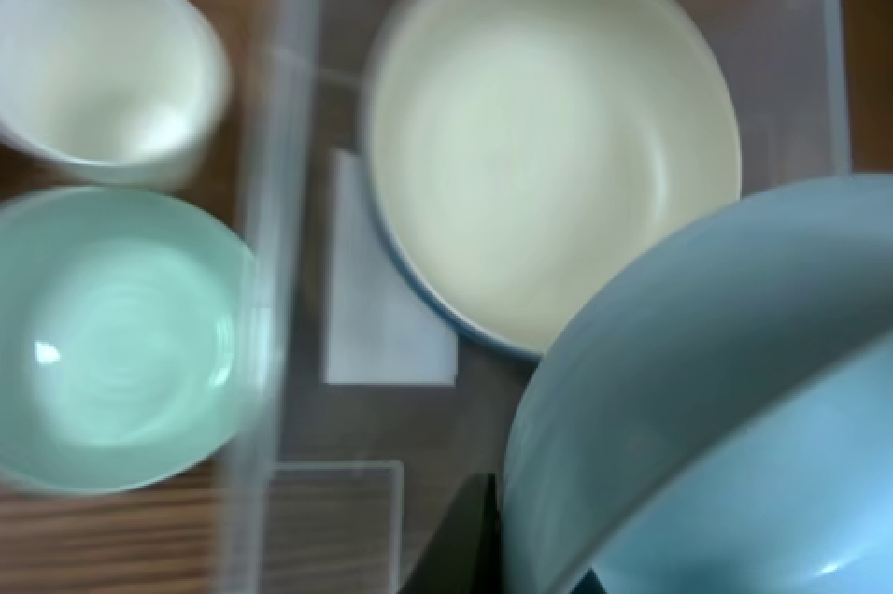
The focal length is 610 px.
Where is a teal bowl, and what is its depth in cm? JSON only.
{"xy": [79, 331], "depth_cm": 26.8}
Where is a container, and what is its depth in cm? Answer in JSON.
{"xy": [361, 451], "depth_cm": 31.3}
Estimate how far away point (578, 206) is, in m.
0.35
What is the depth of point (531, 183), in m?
0.35
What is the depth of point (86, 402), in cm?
26.5
